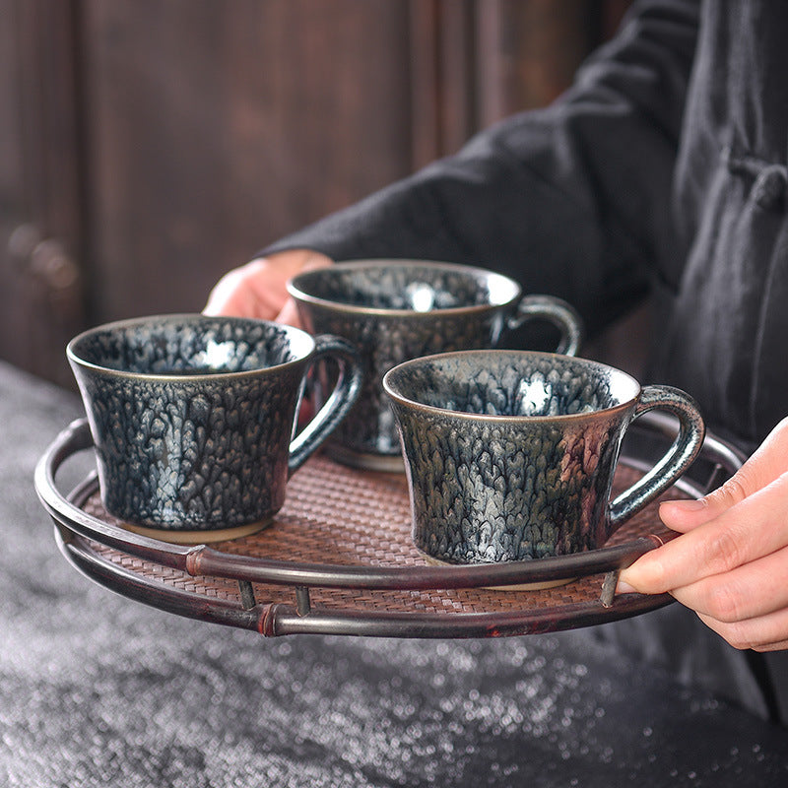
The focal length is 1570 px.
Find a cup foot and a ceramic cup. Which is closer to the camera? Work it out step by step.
Cup foot: pixel (198, 535), depth ≈ 58.5 cm
Ceramic cup: pixel (525, 450), depth ≈ 53.1 cm
Depths: 53.1 < 58.5
Closer: ceramic cup
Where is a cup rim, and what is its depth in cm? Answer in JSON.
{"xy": [505, 417], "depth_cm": 52.7}
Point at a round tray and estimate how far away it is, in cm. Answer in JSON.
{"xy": [365, 558], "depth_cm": 58.3}
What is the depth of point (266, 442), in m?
0.59
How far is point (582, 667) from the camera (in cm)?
72.9
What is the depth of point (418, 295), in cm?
73.2
